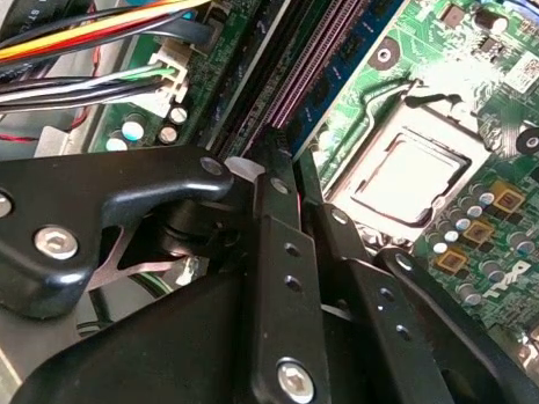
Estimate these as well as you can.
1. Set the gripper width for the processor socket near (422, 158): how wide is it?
55 mm
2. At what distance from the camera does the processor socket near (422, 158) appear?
181 mm
